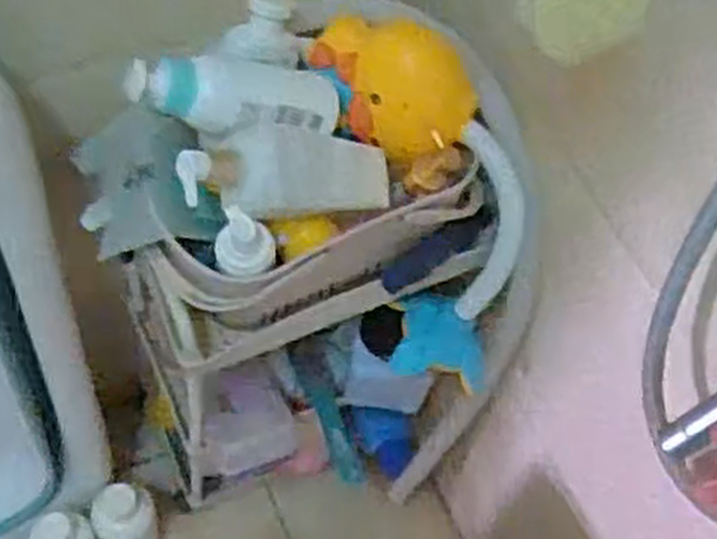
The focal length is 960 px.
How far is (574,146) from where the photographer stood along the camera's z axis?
78.5 centimetres

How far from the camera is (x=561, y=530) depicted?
100.4 centimetres

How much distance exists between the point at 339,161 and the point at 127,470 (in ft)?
2.208

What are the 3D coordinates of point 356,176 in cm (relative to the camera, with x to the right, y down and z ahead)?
(-0.2, -7.5, 78.3)

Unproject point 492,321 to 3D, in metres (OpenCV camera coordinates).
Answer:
(0.128, 0.050, 0.933)

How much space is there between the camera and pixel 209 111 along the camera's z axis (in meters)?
0.722

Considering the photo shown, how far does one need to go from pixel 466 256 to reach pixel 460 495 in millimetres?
490

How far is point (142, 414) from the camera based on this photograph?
1237 mm

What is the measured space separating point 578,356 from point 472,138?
0.226 m

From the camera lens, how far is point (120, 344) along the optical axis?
117.0cm

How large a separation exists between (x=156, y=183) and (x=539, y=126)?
317 mm

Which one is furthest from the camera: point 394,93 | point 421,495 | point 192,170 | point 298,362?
point 421,495

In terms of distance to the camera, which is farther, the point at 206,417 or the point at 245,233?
the point at 206,417

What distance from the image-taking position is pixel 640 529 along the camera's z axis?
35.29 inches

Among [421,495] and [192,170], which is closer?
[192,170]

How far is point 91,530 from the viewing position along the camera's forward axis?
1.120m

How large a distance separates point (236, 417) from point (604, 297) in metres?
0.377

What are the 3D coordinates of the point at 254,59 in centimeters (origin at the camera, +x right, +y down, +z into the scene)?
(-8.3, -16.8, 77.3)

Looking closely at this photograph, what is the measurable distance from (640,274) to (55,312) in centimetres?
51.5

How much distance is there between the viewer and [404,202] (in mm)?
803

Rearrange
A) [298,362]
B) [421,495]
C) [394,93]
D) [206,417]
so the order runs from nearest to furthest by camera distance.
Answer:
[394,93] → [206,417] → [298,362] → [421,495]

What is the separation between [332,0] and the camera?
82.7 cm

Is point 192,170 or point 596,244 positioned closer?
point 192,170
